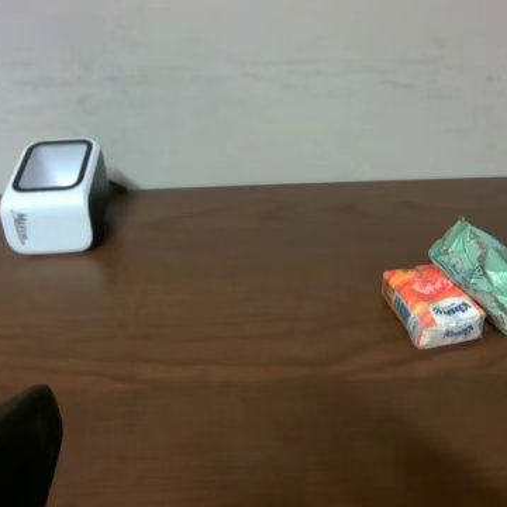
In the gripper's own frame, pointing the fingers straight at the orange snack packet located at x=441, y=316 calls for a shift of 12.0 centimetres to the right and 11.4 centimetres down.
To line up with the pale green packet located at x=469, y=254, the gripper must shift right.
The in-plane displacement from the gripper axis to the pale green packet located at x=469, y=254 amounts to 15.6 centimetres to the right and 8.7 centimetres down.
